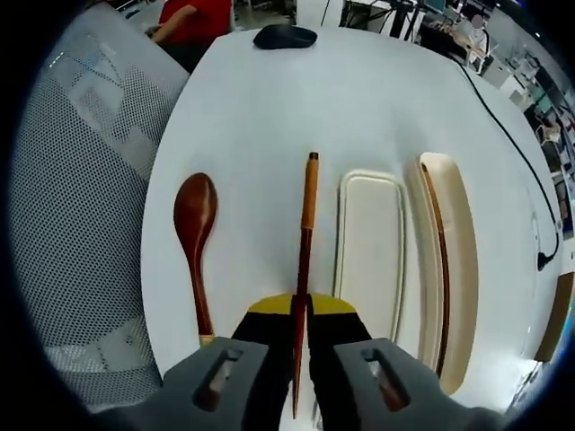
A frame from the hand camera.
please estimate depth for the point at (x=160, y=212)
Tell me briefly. 140 mm from the camera.
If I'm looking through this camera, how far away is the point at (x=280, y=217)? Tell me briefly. Approximately 138 mm.
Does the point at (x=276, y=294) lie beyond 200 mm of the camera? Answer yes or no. No
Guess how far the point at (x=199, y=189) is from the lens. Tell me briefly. Estimated at 134 mm.
